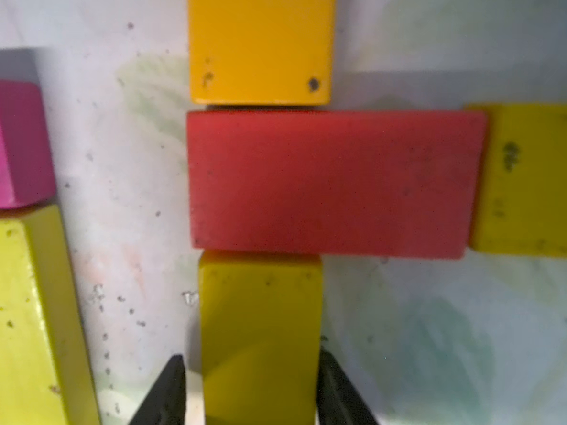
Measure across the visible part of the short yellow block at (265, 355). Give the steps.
Actual span ≈ 2.8 cm
Edges: (201, 355), (318, 355)
Span in pixels = 318 - 201 = 117 px
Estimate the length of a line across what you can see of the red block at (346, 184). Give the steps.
Actual span ≈ 5.9 cm
Edges: (189, 183), (476, 185)
Span in pixels = √((476 - 189)² + (185 - 183)²) = 287 px
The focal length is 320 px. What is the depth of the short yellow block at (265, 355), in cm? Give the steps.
Depth = focal length · actual span / span in pixels = 320 · 2.8 / 117 = 7.7 cm
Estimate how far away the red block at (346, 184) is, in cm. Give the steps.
Depth = focal length · actual span / span in pixels = 320 · 5.9 / 287 = 6.6 cm
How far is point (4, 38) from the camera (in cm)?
8.4
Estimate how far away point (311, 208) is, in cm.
6.9
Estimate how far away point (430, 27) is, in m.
0.07
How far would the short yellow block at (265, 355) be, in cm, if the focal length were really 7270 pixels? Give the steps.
Depth = focal length · actual span / span in pixels = 7270 · 2.8 / 117 = 174.0 cm
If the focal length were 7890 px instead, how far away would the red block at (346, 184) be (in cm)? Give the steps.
Depth = focal length · actual span / span in pixels = 7890 · 5.9 / 287 = 162.2 cm
